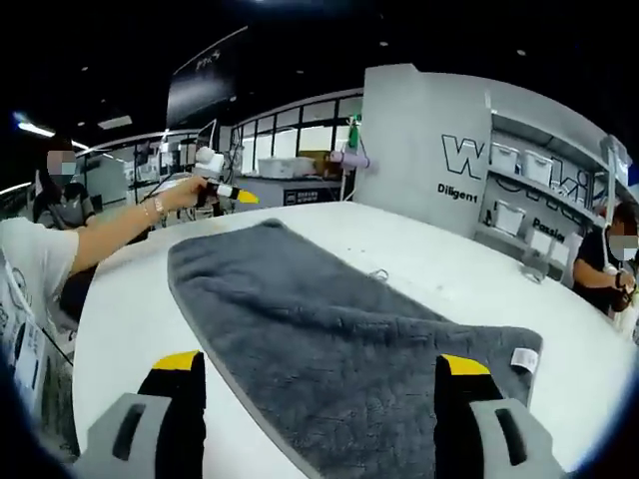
How much extra depth does the spot at pixel <401, 191> have over the spot at pixel <231, 226>?
Answer:
about 181.7 centimeters
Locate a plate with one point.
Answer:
not in view
Depth to the spot at pixel <160, 144>, please.
Answer:
about 468.1 centimeters
Tell me the distance between the camera and the grey towel seen at <329, 319>.
Answer:
about 24.6 centimeters
